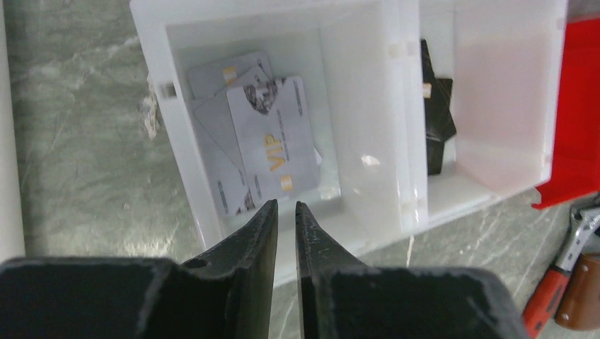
Query: How far is pixel (540, 229) from me, looking through this camera in meters?
Result: 0.362 metres.
Query: How far is the white bin at (177, 134) from me, looking through this camera in meters?
Result: 0.131 metres.
Query: How far is pixel (363, 92) from me, looking through this camera in meters?
Result: 0.182 metres.
Query: How far is pixel (300, 155) from me, looking through this camera in meters?
Result: 0.229 metres.
Query: How far is pixel (222, 188) from me, looking through this camera in meters?
Result: 0.217 metres.
